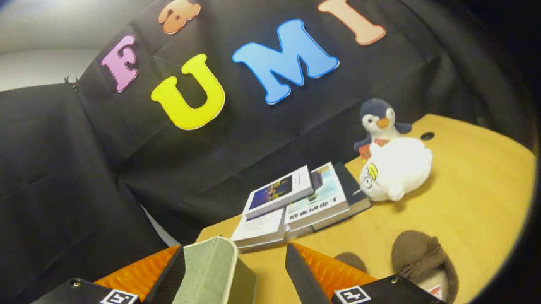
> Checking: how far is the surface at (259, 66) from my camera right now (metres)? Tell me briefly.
About 0.765 meters from the camera.
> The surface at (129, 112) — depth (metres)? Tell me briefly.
About 0.873 meters from the camera.
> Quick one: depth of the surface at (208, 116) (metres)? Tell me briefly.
The surface at (208, 116) sits about 0.848 meters away.
